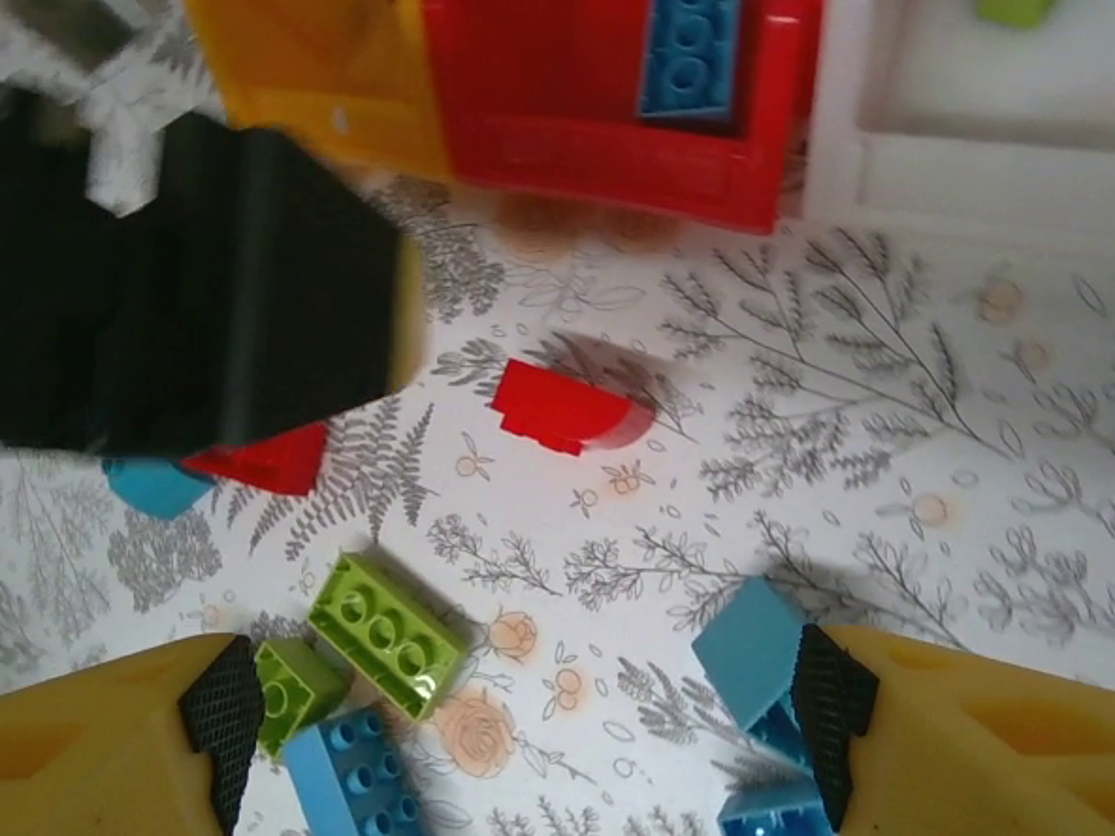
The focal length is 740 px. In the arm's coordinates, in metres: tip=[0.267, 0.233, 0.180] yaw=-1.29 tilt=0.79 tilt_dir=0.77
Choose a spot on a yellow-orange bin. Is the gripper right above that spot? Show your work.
Yellow-orange bin: pixel (306, 17)
Spot straight below the gripper: (730, 600)
Offset right in the image ≈ -0.165 m
Offset up in the image ≈ 0.256 m
Image right, in the arm's axes = (cos(yaw), sin(yaw)) = (cos(-1.29), sin(-1.29)) = (0.277, -0.961)
Image up, in the arm's axes = (-sin(yaw), cos(yaw)) = (0.961, 0.277)
Move = offset right * image right + offset up * image up = -0.165 * (0.277, -0.961) + 0.256 * (0.961, 0.277) = (0.200, 0.229) m
Target = tip + move = (0.267, 0.233) + (0.200, 0.229) = (0.467, 0.462) m
Length of the move = sqrt(0.200^2 + 0.229^2) = 0.304 m
Lined up (within 0.02 m)? 0.304 >= 0.02, so no
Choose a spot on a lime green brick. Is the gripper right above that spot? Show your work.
Lime green brick: pixel (364, 614)
Spot straight below the gripper: (730, 600)
Offset right in the image ≈ -0.137 m
Offset up in the image ≈ -0.006 m
Image right, in the arm's axes = (cos(yaw), sin(yaw)) = (cos(-1.29), sin(-1.29)) = (0.277, -0.961)
Image up, in the arm's axes = (-sin(yaw), cos(yaw)) = (0.961, 0.277)
Move = offset right * image right + offset up * image up = -0.137 * (0.277, -0.961) + (-0.006) * (0.961, 0.277) = (-0.044, 0.130) m
Target = tip + move = (0.267, 0.233) + (-0.044, 0.130) = (0.223, 0.363) m
Length of the move = sqrt((-0.044)^2 + 0.130^2) = 0.137 m
Lined up (within 0.02 m)? 0.137 >= 0.02, so no
